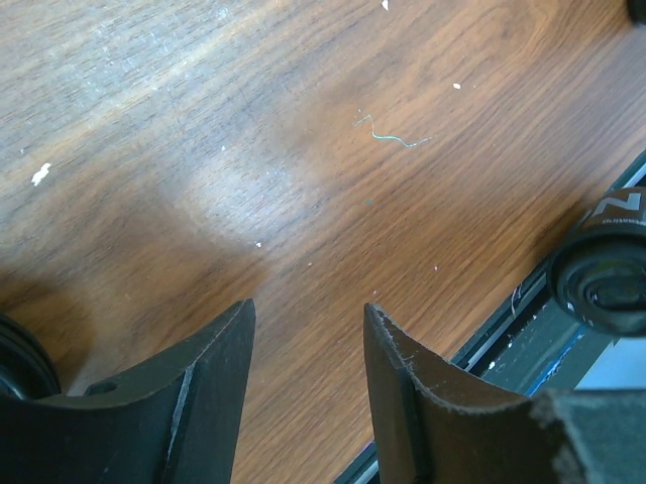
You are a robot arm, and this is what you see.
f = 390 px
Pixel <514, 94> is at a depth of 26.0 centimeters.
Pixel <548, 38> is at a depth of 26.7 centimeters.
Pixel <77, 376> is at a depth of 15.8 centimeters.
Pixel <358, 101> is at a depth of 20.1 centimeters.
Pixel <398, 299> is at a depth of 24.1 centimeters.
Pixel <166, 414> is at a depth of 6.6 centimeters.
From the viewpoint of this photo, pixel <387, 147> is 21.5 centimeters away.
Taking depth into account, pixel <387, 147> and pixel <548, 38> are 15.7 centimeters apart.
